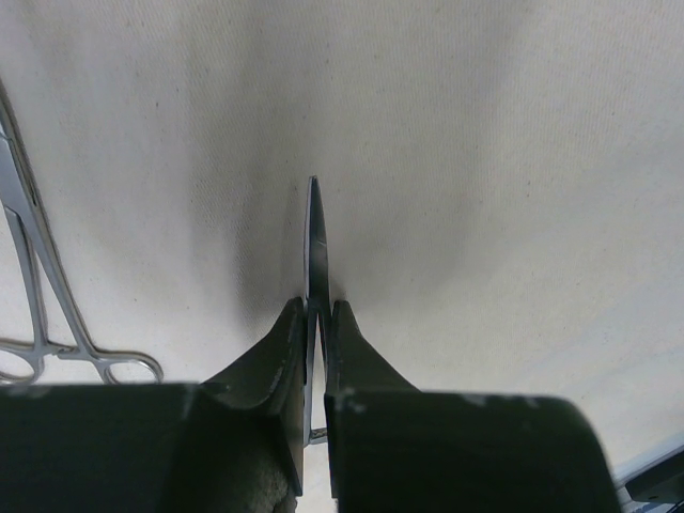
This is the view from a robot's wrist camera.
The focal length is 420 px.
1. Distance of the surface at (610, 75) from the lens? A rough figure will do. Don't use digits.
Ten centimetres
2. Distance of the surface at (182, 490) from the lens? A rough figure will do. Don't use digits.
Three centimetres
3. Distance of the surface at (207, 363) from the lens? A rough figure will do. Don't use digits.
Seventeen centimetres
